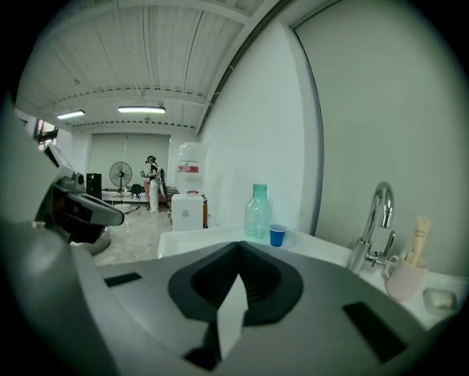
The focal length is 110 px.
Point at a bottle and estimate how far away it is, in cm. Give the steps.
Position in the image: (258, 214)
Edges: (245, 210), (271, 212)
Apparent size = sqrt((271 - 245)**2 + (212 - 210)**2) = 26 px
Physical size ~ 11.5 cm
Distance from the camera = focal length * physical size / apparent size = 110 * 11.5 / 26 = 48.7 cm
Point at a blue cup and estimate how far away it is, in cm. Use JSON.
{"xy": [277, 230], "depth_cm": 40.4}
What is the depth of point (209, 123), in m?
2.429
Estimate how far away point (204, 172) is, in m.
1.072
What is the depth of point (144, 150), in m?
3.280
